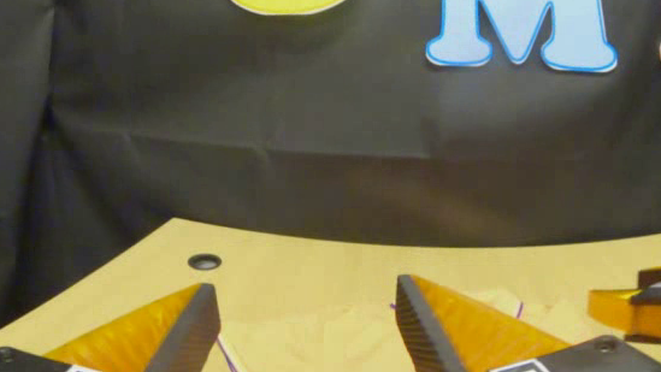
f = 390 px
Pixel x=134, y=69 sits 74.7 centimetres from the camera.
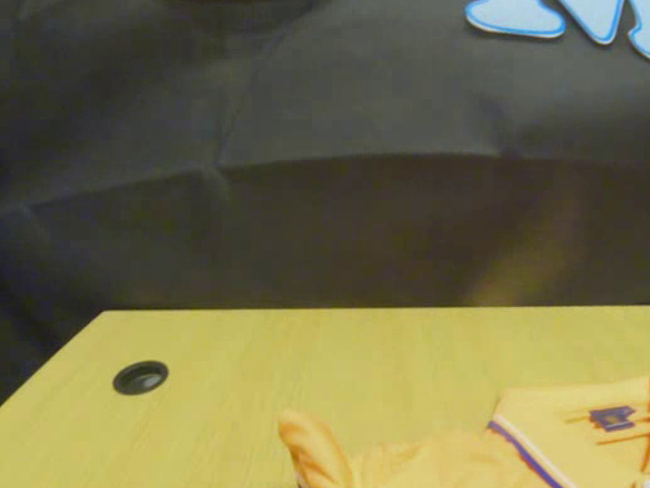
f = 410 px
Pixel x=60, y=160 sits 48.4 centimetres from the camera.
